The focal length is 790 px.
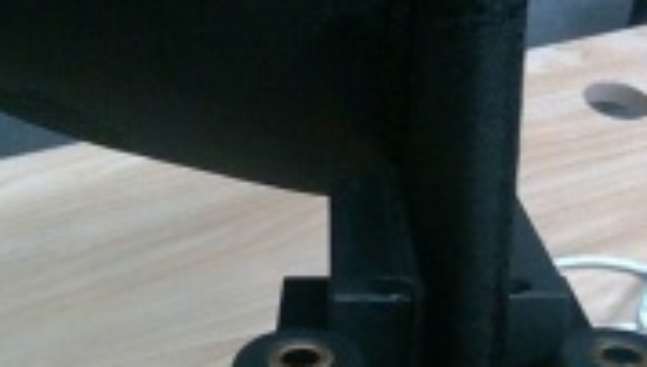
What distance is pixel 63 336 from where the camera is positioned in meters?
0.385

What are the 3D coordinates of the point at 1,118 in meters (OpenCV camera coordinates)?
(-0.611, -0.124, 1.511)

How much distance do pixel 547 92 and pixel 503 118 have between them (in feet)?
1.710

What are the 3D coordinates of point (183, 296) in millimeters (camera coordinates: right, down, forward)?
(-72, 59, 408)

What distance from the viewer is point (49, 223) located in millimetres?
447

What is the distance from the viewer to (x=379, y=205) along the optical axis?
0.100m

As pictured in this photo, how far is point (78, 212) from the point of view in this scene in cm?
45.5

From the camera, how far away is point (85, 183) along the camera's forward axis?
47.6 centimetres

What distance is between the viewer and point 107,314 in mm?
397

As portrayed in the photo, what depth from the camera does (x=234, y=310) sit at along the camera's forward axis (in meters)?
0.402

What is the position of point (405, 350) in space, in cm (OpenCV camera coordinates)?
(0.9, 1.7, 8.1)

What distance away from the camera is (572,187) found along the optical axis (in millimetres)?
486

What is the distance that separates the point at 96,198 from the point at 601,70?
38.0 centimetres

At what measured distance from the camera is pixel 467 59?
0.070 metres
